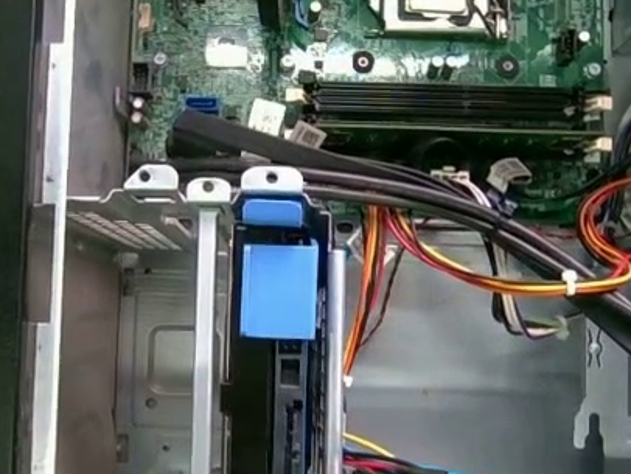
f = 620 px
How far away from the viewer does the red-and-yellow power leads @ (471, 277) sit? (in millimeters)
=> 245 millimeters
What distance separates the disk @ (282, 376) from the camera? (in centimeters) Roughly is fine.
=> 17 centimeters
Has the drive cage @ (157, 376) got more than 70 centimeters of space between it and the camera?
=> no
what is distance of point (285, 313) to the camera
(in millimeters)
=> 170 millimeters
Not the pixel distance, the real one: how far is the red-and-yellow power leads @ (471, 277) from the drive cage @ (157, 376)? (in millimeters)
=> 170 millimeters
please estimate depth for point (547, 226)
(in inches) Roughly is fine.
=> 13 inches
